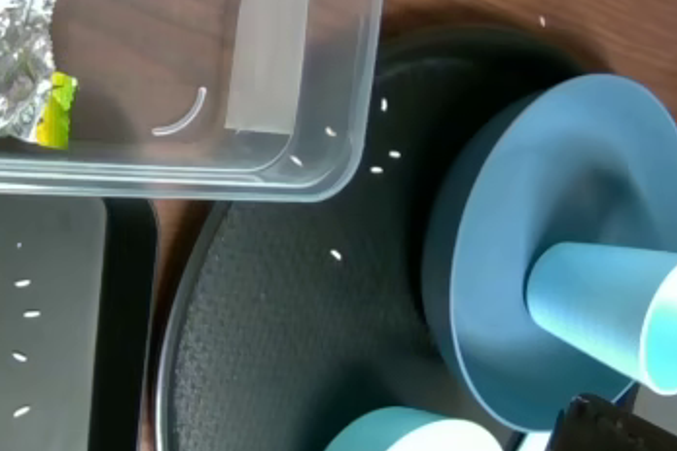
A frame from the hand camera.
**Which side of the cup do I nudge, left or right, so it ends up closer to the middle of the image?**
right

**Sliding the cup straight sideways out of the frame, which way is the shorter trip, left or right?**
right

**If this photo were rotated 180 degrees, which side would the light blue bowl at <572, 170> be on, left or right?**
left

